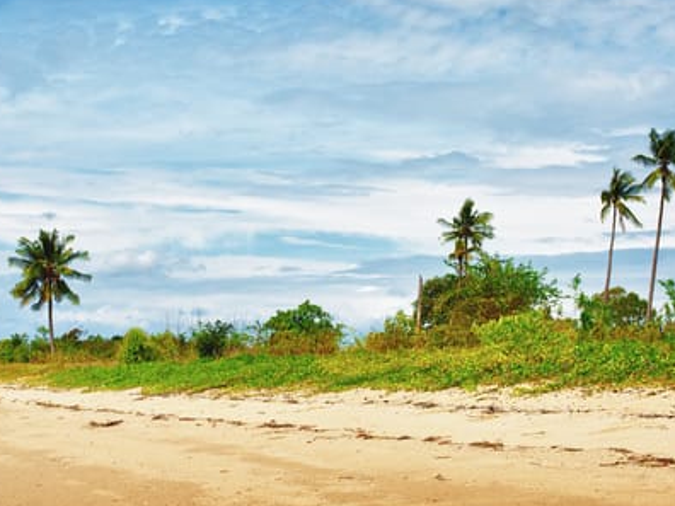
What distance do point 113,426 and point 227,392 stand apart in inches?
189

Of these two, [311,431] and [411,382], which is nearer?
[311,431]

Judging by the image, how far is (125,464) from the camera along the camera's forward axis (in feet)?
26.1

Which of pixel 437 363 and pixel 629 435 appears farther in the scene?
pixel 437 363

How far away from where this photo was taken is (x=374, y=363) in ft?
56.6

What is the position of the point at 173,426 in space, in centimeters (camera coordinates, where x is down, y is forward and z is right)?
(277, 1200, -261)

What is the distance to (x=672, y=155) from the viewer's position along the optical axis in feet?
152

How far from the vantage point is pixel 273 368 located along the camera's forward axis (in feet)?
62.4

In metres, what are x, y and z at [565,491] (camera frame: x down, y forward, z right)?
(1.80, 5.69, 1.72)

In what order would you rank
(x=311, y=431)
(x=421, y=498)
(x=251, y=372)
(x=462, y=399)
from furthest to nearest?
(x=251, y=372)
(x=462, y=399)
(x=311, y=431)
(x=421, y=498)

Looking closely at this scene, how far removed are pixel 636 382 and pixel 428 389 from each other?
374 centimetres

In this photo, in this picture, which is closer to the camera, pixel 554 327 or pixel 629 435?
pixel 629 435

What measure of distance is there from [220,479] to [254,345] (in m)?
21.3

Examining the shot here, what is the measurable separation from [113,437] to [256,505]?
226 inches

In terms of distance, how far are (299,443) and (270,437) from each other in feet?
3.11

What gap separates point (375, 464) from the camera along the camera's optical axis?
739 centimetres

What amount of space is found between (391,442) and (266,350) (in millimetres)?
16382

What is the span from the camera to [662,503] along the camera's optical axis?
5159 millimetres

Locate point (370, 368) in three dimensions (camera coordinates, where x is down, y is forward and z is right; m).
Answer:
(2.56, 16.60, 0.73)

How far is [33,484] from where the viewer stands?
6.87 m

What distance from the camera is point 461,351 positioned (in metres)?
16.9

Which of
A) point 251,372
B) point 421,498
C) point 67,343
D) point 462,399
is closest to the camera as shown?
point 421,498

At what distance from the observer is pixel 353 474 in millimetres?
6858
